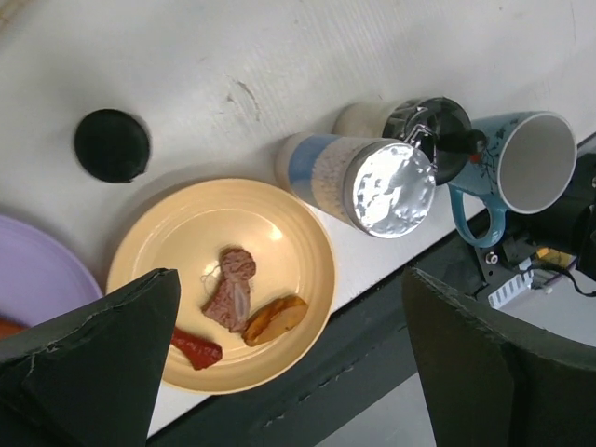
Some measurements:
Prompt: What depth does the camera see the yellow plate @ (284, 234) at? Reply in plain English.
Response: Measured from the camera, the yellow plate @ (284, 234) is 37.5 cm away.

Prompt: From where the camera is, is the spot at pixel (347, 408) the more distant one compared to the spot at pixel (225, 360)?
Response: yes

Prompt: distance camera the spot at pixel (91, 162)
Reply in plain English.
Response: The spot at pixel (91, 162) has a depth from the camera of 22.0 cm.

